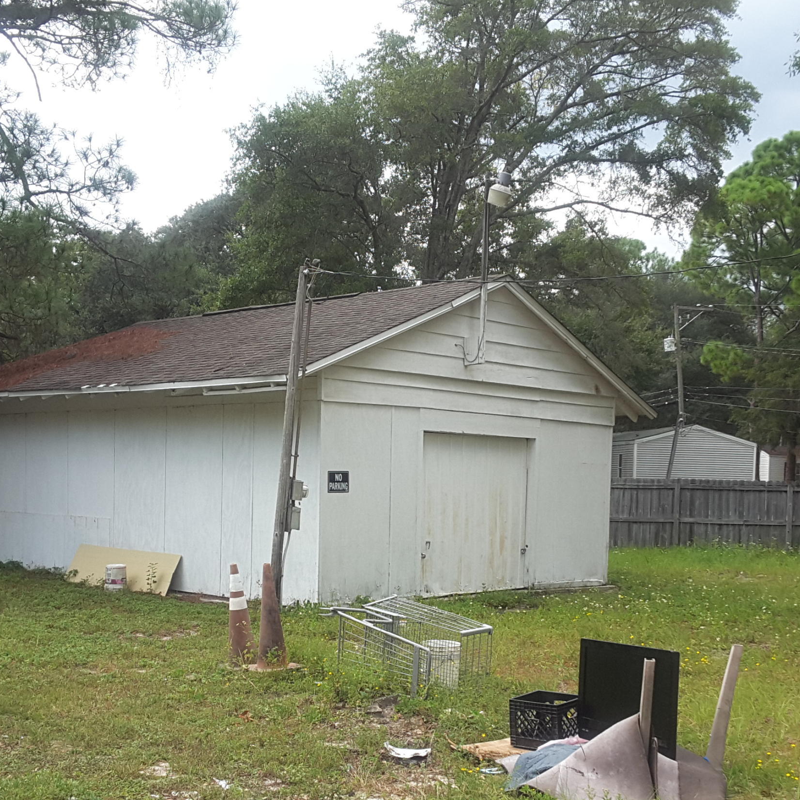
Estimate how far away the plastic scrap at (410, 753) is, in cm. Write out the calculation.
Endpoints: (383, 748), (430, 755)
Physical size ≈ 28.0 cm
Size in pixels = √((430 - 383)² + (755 - 748)²) = 48 px
Focal length ≈ 1300 px
Distance from the camera = focal length · physical size / size in pixels = 1300 · 28.0 / 48 = 758.3 cm
